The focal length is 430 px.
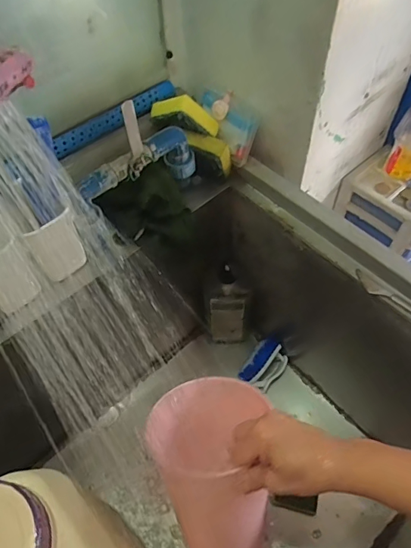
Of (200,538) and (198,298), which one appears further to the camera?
(198,298)

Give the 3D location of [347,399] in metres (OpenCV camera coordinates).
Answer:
(0.285, 0.253, 0.853)

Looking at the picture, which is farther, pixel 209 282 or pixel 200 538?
pixel 209 282

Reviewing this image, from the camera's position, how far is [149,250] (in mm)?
628

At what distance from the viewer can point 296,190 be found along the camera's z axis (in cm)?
61.9

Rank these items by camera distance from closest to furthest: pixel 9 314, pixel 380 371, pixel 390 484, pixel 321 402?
pixel 390 484
pixel 9 314
pixel 380 371
pixel 321 402

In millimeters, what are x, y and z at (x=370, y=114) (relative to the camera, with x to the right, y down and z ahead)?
(264, -256, 679)

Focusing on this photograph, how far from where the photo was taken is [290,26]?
498 mm

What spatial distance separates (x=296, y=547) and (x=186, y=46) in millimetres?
853

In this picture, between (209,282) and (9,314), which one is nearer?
(9,314)

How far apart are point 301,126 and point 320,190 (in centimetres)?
17.3

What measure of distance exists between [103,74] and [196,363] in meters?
0.72

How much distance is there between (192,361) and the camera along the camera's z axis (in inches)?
42.76

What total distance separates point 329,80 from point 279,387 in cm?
61.1

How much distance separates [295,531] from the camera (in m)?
0.75

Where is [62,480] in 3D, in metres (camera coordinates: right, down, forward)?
(-0.159, 0.229, 0.471)

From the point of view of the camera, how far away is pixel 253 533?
0.50 meters

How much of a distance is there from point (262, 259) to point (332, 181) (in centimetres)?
18.0

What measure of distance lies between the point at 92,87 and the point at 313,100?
30.6 centimetres

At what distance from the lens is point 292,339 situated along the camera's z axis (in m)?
0.90

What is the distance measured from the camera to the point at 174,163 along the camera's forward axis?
613 millimetres

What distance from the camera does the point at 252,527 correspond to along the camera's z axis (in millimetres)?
498

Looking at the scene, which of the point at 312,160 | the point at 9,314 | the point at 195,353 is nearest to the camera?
the point at 9,314
